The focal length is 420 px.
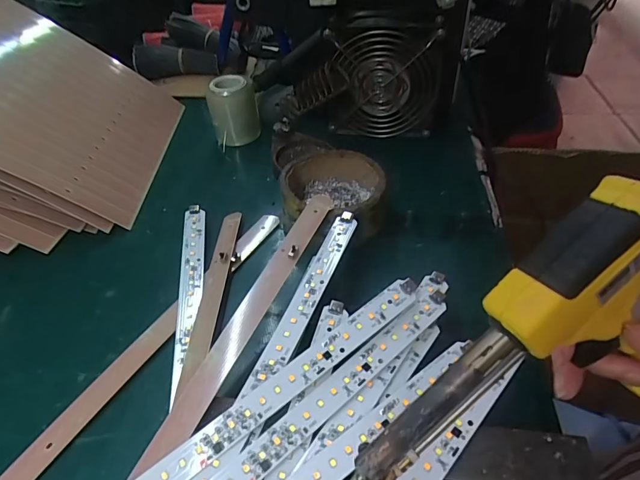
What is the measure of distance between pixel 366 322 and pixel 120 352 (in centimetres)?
17.0

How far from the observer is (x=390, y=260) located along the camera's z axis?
355 millimetres

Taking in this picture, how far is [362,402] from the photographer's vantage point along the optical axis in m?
0.24

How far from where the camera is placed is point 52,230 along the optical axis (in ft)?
1.20

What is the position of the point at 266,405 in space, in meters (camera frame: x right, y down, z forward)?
(-0.030, 0.092, 0.235)

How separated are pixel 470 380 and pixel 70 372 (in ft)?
0.83

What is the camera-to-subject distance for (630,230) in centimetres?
16.3

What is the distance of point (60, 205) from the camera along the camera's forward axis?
1.154 feet

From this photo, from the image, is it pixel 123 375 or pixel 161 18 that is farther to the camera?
pixel 161 18

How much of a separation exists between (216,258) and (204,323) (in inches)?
2.33

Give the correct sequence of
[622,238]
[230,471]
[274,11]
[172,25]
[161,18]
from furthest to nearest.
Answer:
[161,18]
[172,25]
[274,11]
[230,471]
[622,238]

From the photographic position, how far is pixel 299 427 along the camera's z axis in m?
0.23

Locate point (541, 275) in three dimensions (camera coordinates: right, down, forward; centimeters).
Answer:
(9.1, 1.5, 17.3)

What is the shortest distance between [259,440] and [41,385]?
0.519ft

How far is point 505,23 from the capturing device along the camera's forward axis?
0.79m

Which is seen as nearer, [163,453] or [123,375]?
[163,453]

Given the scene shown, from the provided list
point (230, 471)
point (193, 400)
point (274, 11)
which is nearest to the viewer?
point (230, 471)

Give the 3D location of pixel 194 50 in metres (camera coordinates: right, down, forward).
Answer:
(-0.165, -0.248, 0.553)

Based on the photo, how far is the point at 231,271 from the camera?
1.103 feet

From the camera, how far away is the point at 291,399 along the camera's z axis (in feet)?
0.77

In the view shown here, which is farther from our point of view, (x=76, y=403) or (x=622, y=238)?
(x=76, y=403)

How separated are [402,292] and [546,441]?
0.11 meters
